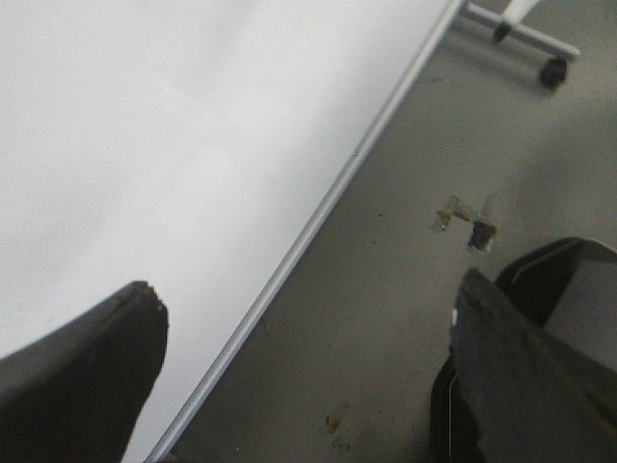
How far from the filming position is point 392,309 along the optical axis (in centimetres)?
105.3

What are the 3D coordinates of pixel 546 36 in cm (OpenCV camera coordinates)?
(52.7, -38.7, 106.1)

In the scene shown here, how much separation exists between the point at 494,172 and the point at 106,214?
95.5 centimetres

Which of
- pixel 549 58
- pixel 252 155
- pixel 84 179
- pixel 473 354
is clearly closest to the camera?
pixel 473 354

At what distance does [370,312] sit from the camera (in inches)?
41.69

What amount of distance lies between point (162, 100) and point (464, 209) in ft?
2.897

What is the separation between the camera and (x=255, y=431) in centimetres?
103.1

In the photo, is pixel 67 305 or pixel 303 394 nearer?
pixel 67 305

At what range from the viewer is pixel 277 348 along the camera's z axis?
1.072m

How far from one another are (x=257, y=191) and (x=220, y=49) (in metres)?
0.120

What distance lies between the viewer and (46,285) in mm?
321

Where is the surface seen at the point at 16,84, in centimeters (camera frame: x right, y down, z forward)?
(-16.7, -7.2, 27.3)

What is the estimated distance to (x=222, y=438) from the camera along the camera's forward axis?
1.039 m

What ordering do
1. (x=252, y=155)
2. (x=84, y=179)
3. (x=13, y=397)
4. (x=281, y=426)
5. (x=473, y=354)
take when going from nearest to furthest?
(x=13, y=397) < (x=473, y=354) < (x=84, y=179) < (x=252, y=155) < (x=281, y=426)

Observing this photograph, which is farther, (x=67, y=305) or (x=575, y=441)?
(x=67, y=305)

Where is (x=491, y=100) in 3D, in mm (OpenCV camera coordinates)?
(436, -262, 1141)

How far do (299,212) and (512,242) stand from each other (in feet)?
2.472

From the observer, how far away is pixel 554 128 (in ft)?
3.606

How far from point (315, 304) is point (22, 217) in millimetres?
836

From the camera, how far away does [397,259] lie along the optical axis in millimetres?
1080

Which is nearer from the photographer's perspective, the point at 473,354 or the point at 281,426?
the point at 473,354

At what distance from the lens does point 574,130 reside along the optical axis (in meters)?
1.090

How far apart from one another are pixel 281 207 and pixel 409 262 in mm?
699
